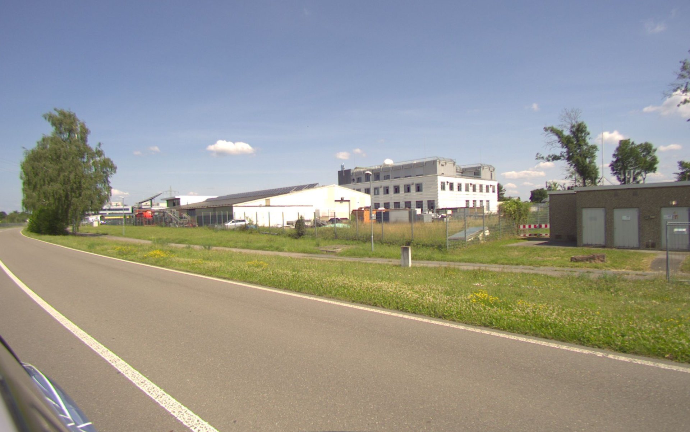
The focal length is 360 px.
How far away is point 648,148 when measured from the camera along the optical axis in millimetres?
60775

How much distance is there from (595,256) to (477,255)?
215 inches

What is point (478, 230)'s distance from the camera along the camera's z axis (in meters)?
23.8

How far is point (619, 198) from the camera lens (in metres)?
19.1

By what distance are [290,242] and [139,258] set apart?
16355mm

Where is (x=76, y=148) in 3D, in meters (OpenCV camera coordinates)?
(-32.42, -7.96, 44.22)

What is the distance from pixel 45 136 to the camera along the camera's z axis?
4406 centimetres

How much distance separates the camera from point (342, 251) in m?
23.5

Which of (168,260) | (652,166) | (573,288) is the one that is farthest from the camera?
(652,166)

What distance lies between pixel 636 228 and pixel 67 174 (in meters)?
53.6

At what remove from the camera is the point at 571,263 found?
16141 mm

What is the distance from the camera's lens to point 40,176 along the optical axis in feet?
134

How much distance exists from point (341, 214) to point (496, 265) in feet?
168

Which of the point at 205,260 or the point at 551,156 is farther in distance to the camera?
the point at 551,156

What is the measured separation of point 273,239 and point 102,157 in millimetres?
34362

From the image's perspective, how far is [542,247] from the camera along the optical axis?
20326 mm

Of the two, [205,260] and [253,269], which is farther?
[205,260]

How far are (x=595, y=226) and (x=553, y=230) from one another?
830 centimetres

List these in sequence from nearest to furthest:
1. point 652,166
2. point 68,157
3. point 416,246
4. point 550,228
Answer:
point 416,246
point 550,228
point 68,157
point 652,166

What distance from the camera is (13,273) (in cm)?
1152

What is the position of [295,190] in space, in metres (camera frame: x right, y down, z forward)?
(-7.88, -4.19, 64.39)

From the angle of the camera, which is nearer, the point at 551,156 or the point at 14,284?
the point at 14,284

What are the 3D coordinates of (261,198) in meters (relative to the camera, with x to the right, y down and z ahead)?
(-13.14, -2.69, 60.65)
